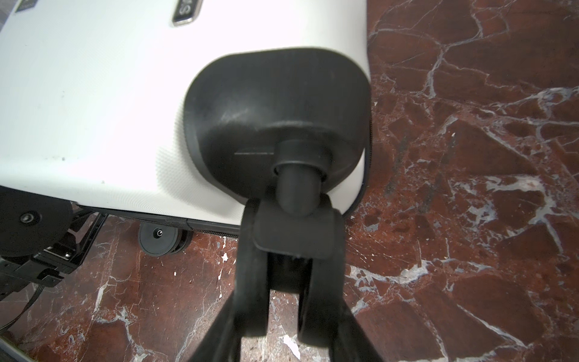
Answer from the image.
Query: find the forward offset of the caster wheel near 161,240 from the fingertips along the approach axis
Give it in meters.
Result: 0.157 m
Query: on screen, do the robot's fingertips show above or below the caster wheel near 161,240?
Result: below
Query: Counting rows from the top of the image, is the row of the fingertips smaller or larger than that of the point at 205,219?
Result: larger
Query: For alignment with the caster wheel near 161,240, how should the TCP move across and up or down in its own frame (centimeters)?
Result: 16.1 cm to the left and 10.4 cm down
